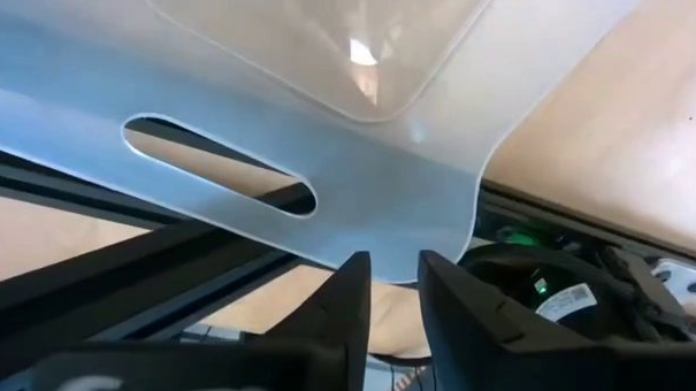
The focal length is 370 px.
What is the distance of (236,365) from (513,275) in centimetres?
20.0

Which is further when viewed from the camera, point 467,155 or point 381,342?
point 381,342

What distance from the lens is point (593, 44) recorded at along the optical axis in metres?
0.153

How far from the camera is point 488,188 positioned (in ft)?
0.642

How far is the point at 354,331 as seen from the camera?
6.5 centimetres

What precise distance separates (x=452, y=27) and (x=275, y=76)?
0.076 meters

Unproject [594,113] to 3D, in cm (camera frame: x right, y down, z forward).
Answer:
(11.7, -3.9, 17.3)

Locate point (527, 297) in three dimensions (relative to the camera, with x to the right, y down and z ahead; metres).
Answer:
(0.100, 0.056, 0.202)

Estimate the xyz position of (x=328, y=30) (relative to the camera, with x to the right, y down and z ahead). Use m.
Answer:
(-0.008, -0.066, 0.151)

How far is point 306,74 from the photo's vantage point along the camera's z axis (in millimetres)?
162

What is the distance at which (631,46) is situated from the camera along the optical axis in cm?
15.4

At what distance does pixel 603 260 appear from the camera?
199 mm

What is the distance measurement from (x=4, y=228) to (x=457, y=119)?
0.846ft

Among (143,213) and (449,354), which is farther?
(143,213)

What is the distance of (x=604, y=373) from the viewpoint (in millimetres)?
36

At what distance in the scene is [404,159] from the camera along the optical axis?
0.186 metres

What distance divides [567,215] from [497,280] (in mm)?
53

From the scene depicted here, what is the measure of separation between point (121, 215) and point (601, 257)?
0.870ft

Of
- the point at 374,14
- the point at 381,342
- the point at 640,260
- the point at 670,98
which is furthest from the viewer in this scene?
the point at 381,342

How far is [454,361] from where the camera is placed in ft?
0.249

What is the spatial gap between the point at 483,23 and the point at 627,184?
127mm

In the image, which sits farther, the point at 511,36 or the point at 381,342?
the point at 381,342

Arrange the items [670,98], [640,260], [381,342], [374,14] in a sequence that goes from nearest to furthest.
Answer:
[374,14] < [670,98] < [640,260] < [381,342]
